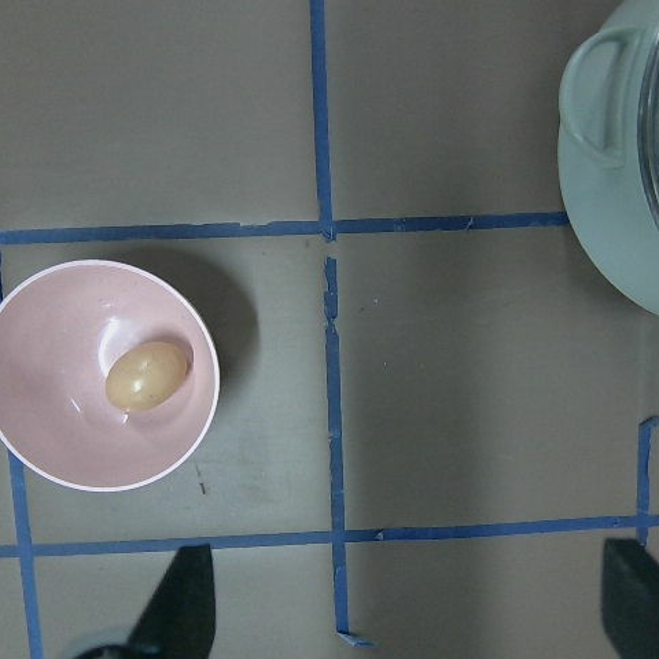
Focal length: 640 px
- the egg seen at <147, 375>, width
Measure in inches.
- 1.7 in
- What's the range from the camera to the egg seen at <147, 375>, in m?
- 0.430 m
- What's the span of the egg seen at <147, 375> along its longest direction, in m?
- 0.063 m
